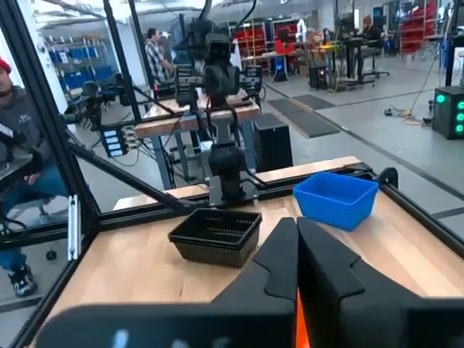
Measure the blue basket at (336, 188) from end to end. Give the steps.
Real size ≈ 17.2 cm
Endpoints: (293, 191), (372, 208)
Size in the image = √((372 - 293)² + (208 - 191)²) = 81 px
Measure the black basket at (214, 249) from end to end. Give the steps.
Real size ≈ 17.0 cm
Endpoints: (172, 231), (257, 241)
Size in the image = √((257 - 172)² + (241 - 231)²) = 86 px
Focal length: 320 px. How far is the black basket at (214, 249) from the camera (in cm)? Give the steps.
Distance from the camera = focal length × real size / size in the image = 320 × 17.0 / 86 = 63.3 cm
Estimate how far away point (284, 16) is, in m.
5.516
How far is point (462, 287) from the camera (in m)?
0.487
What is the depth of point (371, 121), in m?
4.427
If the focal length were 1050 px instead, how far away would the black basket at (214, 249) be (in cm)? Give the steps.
Distance from the camera = focal length × real size / size in the image = 1050 × 17.0 / 86 = 207.6 cm
